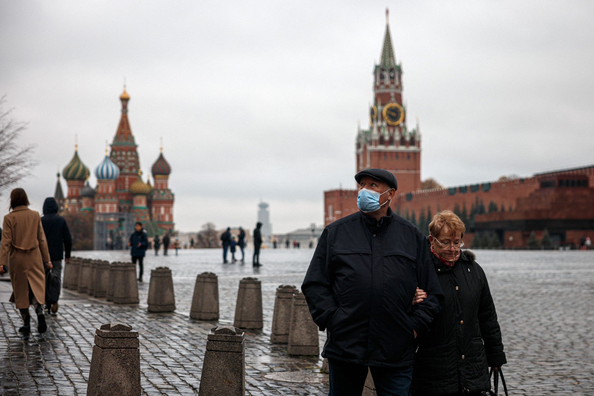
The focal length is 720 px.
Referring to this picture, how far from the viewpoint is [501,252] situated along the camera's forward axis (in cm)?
4605

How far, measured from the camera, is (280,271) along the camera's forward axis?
72.1 feet

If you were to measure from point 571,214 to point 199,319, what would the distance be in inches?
2080

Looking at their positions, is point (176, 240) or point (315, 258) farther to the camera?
point (176, 240)

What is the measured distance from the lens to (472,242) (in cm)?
6192

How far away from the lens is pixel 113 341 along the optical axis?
13.8 feet

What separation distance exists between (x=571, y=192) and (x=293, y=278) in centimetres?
4564

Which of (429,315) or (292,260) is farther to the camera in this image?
(292,260)

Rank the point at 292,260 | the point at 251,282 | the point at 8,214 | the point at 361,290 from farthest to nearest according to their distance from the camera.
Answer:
1. the point at 292,260
2. the point at 251,282
3. the point at 8,214
4. the point at 361,290

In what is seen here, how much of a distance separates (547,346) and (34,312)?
6.30 metres

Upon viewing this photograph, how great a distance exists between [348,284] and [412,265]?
32cm

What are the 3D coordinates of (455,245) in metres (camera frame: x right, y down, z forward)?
(0.75, 0.23, 3.43)

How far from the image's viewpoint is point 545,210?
57409 millimetres

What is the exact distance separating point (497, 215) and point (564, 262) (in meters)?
33.0

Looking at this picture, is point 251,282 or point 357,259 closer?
point 357,259

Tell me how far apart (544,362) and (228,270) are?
625 inches

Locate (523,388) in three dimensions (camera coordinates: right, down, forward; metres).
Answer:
(1.79, 1.51, 5.74)

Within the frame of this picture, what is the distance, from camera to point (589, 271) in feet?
73.9

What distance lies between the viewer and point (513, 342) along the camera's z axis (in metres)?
7.99

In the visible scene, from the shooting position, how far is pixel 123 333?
166 inches

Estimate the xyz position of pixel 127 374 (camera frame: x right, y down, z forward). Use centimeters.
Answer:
(-99, 103, 421)

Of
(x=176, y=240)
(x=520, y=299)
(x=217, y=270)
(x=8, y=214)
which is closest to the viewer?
(x=8, y=214)

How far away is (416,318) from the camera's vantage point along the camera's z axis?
3201 millimetres
